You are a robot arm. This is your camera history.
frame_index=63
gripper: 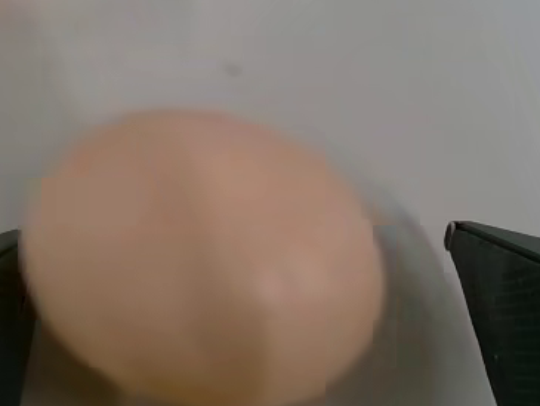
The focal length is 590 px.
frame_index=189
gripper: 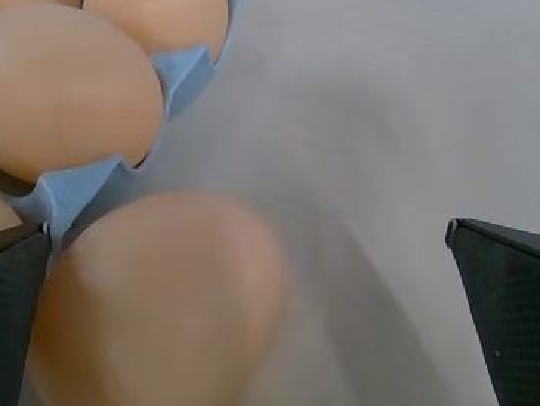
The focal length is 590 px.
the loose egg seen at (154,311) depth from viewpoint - 9.0 cm
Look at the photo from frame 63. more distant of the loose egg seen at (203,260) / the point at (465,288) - the point at (465,288)
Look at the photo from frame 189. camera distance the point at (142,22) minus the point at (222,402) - 5.3 cm
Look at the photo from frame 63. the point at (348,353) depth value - 9.3 cm
